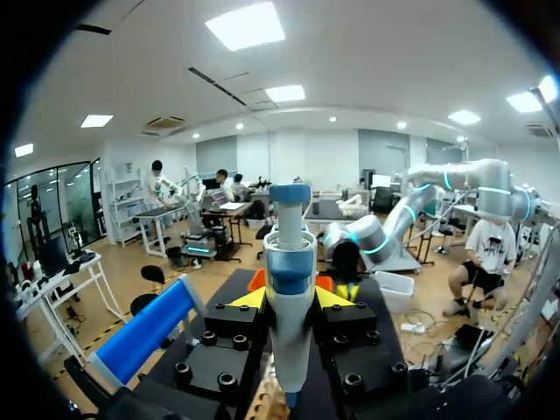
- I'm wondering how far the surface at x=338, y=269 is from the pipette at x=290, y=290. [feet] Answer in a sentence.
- In the real scene, the pipette at x=290, y=290 and the surface at x=338, y=269 are separated by 1.3 ft, point to point.
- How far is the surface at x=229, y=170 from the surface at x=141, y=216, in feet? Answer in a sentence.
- The 3D distance between the surface at x=229, y=170 and the surface at x=141, y=216 comes to 12.0 ft.
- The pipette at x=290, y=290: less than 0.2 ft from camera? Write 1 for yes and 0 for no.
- 0
